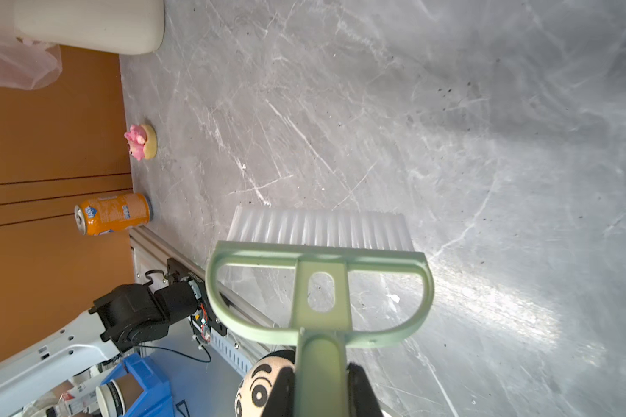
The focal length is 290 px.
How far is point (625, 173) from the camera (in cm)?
16.9
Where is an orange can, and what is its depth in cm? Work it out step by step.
Position in the image: (103, 214)
Opposite edges: (109, 196), (116, 230)
Span in the image = √((116 - 109)² + (230 - 196)²) = 35 px
Real span ≈ 6.3 cm
Distance from the camera = focal length · real span / span in the image = 290 · 6.3 / 35 = 52.2 cm
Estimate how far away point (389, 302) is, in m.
0.287
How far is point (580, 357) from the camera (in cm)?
19.8
